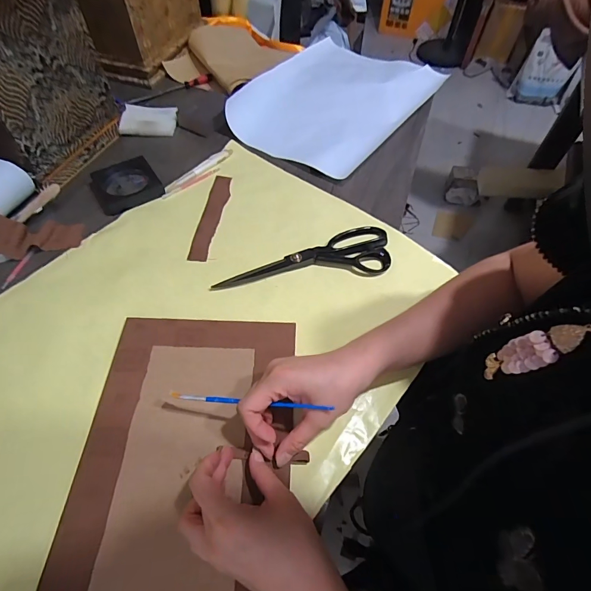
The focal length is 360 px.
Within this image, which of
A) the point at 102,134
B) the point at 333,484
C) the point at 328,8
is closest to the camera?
the point at 333,484

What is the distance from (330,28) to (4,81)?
1.273m

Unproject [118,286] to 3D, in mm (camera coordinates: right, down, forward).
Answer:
(-231, -11, 469)

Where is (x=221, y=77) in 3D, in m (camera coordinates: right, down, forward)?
(-0.147, -0.426, 0.738)

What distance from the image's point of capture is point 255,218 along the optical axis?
0.553 metres

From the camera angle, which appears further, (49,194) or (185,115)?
(185,115)

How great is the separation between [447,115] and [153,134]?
1756 mm

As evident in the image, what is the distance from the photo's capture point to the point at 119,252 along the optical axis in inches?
19.72

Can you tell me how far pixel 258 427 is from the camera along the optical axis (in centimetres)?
32.4

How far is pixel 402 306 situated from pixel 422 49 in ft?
8.263

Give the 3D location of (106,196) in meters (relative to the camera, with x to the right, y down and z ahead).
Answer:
(-0.284, -0.147, 0.546)

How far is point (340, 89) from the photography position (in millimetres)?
748

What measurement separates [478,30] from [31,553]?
9.284 feet

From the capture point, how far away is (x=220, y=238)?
0.523m

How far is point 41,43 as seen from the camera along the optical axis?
0.506 meters

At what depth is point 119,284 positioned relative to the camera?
0.470 meters

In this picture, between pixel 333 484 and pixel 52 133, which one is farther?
pixel 52 133

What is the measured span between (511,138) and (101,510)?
217.7cm

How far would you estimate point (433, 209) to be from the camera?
1.590 metres

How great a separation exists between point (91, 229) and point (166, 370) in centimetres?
27.9

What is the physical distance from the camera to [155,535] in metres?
0.308

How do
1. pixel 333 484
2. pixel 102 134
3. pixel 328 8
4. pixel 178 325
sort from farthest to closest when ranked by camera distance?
pixel 328 8
pixel 102 134
pixel 178 325
pixel 333 484

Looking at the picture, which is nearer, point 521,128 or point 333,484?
point 333,484
